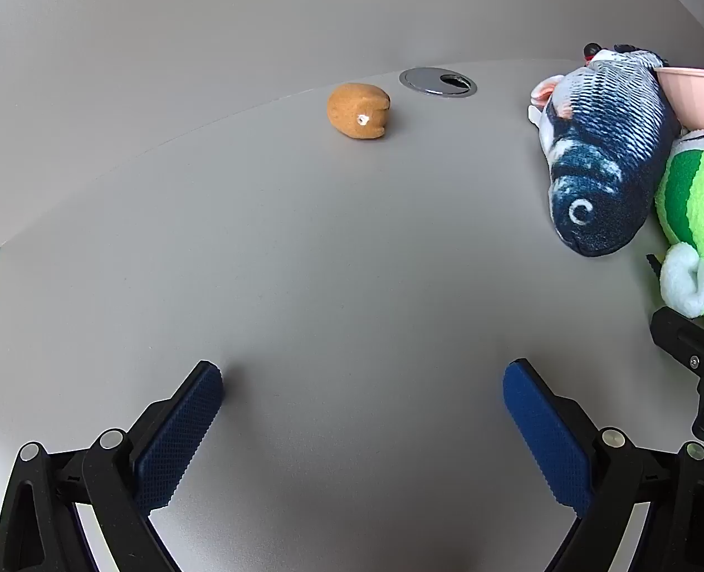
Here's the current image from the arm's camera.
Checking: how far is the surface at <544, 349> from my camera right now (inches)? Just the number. 4.4
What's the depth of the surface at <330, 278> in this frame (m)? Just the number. 0.136
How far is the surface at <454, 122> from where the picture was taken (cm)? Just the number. 19.8
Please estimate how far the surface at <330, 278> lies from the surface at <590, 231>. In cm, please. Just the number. 11.3
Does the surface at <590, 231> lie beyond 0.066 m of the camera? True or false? True
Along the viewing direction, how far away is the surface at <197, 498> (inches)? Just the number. 3.6
